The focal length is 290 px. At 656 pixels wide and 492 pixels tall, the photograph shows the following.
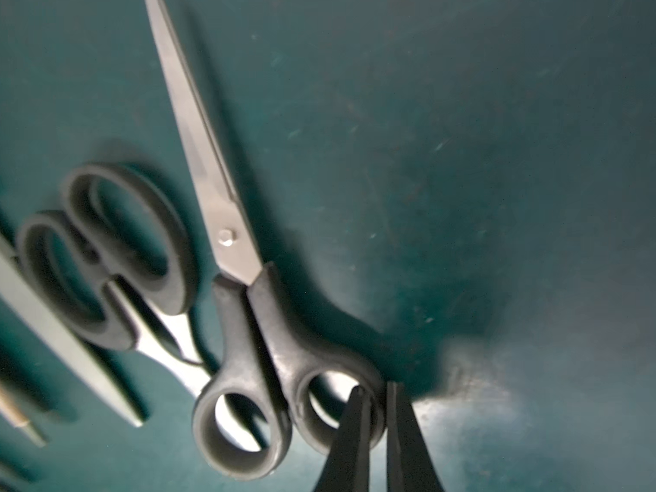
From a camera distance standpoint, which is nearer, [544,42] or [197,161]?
[544,42]

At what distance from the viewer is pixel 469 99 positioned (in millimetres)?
74

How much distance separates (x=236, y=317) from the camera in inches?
3.74

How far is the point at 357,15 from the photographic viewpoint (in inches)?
3.01

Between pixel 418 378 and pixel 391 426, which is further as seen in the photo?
pixel 418 378

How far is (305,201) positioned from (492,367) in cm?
7.8

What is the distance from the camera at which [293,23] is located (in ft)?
0.27

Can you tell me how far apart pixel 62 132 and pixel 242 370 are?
0.317 feet

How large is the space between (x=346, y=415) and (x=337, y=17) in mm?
102

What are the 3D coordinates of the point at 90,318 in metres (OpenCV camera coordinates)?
(-0.088, 0.025, 0.122)

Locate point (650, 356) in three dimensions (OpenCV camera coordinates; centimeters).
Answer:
(9.6, 3.1, 7.5)

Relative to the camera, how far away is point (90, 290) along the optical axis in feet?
0.40

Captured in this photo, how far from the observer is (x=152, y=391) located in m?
0.13

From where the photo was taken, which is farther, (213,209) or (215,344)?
(215,344)

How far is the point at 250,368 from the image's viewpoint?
97 millimetres

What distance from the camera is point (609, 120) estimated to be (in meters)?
0.07

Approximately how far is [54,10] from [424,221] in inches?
5.05
